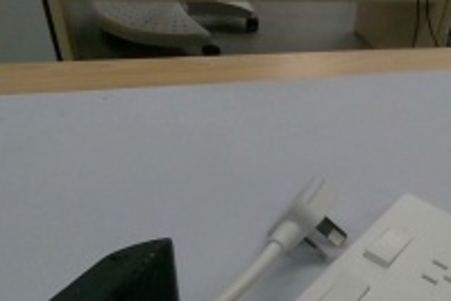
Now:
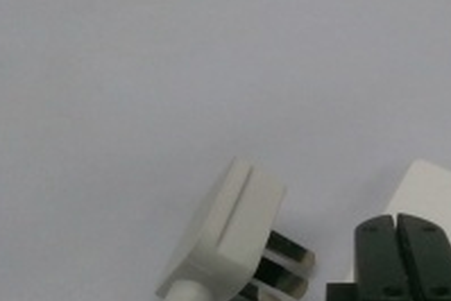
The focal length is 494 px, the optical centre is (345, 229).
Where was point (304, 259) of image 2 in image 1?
[342, 233]
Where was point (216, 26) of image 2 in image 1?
[301, 127]
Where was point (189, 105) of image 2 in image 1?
[284, 163]
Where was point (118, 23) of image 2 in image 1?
[247, 119]
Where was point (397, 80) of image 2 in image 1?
[403, 166]
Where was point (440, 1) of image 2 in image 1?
[435, 130]
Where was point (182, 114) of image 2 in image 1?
[280, 166]
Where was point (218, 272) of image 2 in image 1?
[305, 217]
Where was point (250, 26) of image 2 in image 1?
[321, 129]
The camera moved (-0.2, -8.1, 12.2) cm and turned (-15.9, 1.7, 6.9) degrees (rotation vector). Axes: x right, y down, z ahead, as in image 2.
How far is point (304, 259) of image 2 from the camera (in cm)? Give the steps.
Same point in image 1: (342, 233)
Lens distortion: small
With the camera's turn undone = (342, 233) rotated by (15.9, -1.7, -6.9) degrees = (319, 94)
Parallax in y = 94 − 259 = -165 px
Pixels from centre = 94 − 229 = -135 px
Depth = (focal length × move down − pixels from centre × move ahead) / parallax = (494 × (-8.1) − (-135) × 12.2) / (-165) = (-4001.4 − (-1647)) / (-165) = -2354.4 / (-165) = 14.3 cm
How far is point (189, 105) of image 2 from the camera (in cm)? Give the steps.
Same point in image 1: (284, 163)
Lens distortion: small
With the camera's turn undone = (284, 163) rotated by (15.9, -1.7, -6.9) degrees = (247, 24)
Parallax in y = 24 − 105 = -81 px
Pixels from centre = 24 − 229 = -205 px
Depth = (focal length × move down − pixels from centre × move ahead) / parallax = (494 × (-8.1) − (-205) × 12.2) / (-81) = (-4001.4 − (-2501)) / (-81) = -1500.4 / (-81) = 18.5 cm
